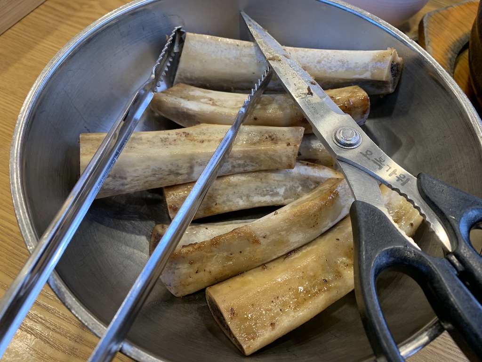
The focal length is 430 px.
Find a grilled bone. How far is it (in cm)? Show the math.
Location: (251, 63)
Edge pixels: (180, 60), (399, 71)
Span in the image = √((399 - 180)² + (71 - 60)²) = 219 px
Physical span ≈ 14.5 cm
Depth = focal length · physical span / span in the image = 430 · 14.5 / 219 = 28.5 cm
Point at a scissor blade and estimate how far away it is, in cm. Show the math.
Location: (337, 135)
Edge pixels: (241, 13), (449, 249)
Span in the image = √((449 - 241)² + (249 - 13)²) = 315 px
Physical span ≈ 16.5 cm
Depth = focal length · physical span / span in the image = 430 · 16.5 / 315 = 22.5 cm
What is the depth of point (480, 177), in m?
0.23
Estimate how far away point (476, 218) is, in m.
0.18
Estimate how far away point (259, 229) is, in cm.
22.8
